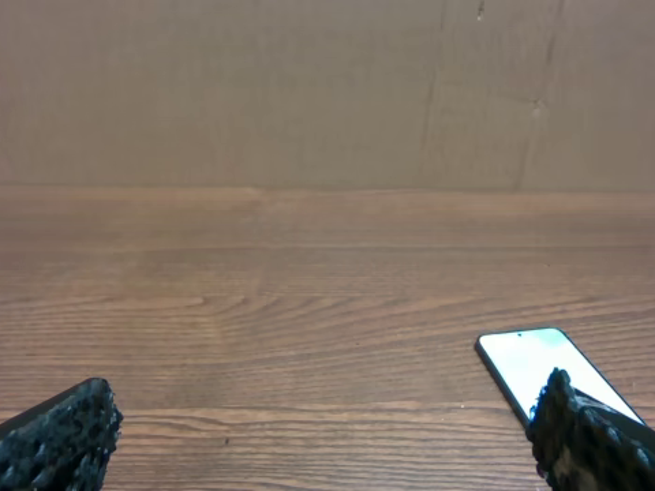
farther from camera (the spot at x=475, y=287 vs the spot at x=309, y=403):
the spot at x=475, y=287
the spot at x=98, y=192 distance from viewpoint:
596 mm
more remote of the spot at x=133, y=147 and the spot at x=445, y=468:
the spot at x=133, y=147
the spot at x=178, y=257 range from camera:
463 mm
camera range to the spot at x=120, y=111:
572 mm
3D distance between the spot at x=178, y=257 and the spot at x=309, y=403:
235 mm
